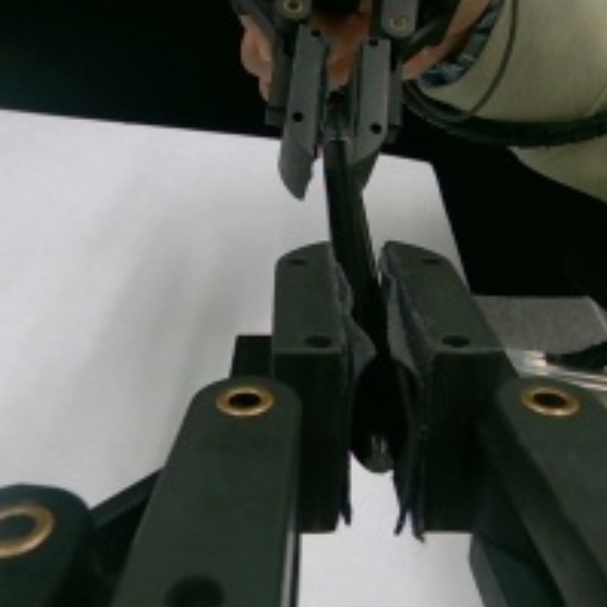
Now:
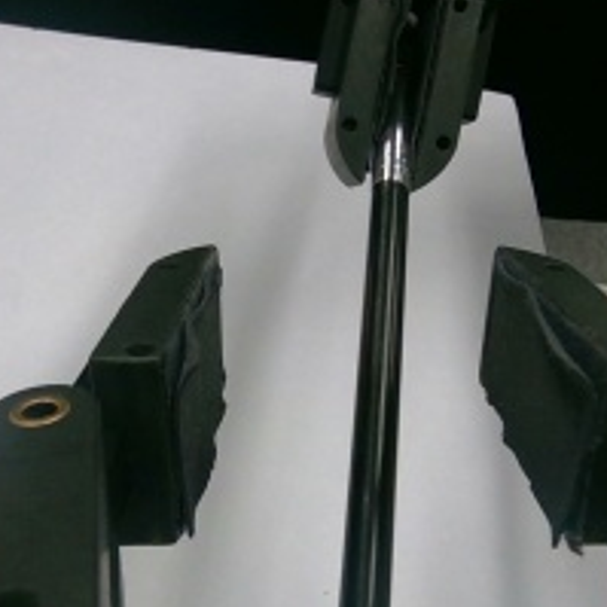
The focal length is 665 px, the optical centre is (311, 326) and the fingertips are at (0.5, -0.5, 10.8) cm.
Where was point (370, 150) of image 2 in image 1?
[315, 140]
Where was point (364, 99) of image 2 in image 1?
[307, 97]
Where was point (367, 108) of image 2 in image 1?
[310, 104]
